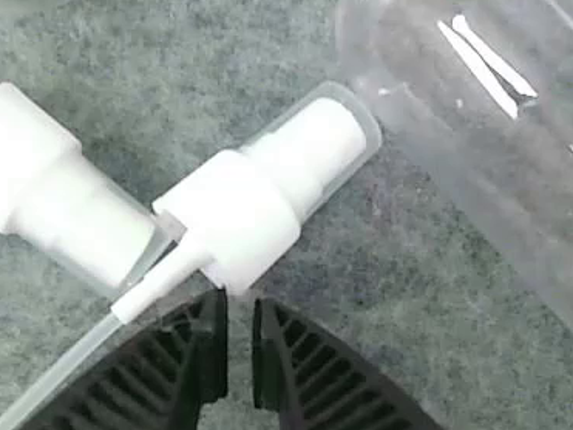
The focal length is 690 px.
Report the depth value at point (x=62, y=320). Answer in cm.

13.9cm.

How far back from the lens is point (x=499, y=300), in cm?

14.5cm.

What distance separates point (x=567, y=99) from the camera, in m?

0.149m.

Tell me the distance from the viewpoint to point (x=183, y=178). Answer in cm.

14.5cm.

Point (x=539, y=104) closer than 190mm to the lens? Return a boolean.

True

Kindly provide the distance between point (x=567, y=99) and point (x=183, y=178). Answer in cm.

8.4cm.

